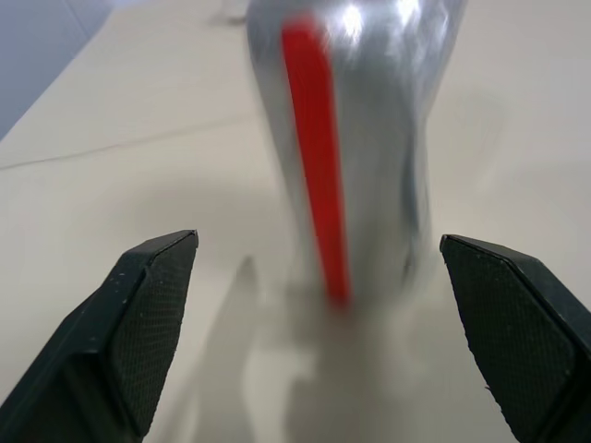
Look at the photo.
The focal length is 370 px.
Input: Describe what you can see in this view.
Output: A blurry, shiny silver-grey object with a red stripe down it stands on a pale, cream-coloured surface. Two dark gripper fingers reach in from the left and right edges. Part of another pale object is just visible at the top, and there is a grey area in the top left corner.
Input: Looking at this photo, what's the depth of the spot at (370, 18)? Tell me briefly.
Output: Close to 7 centimeters.
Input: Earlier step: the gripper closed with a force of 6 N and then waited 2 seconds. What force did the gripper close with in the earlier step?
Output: The gripper closed with a force of 6 N.
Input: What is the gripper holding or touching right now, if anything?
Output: Nothing; its fingers are open.
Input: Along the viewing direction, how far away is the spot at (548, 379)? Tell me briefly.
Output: The camera is 6 centimeters from the spot at (548, 379).
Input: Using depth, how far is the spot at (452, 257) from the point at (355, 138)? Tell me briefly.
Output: Estimated: 4 centimeters.
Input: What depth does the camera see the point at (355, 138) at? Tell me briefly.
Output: About 9 centimeters from the camera.
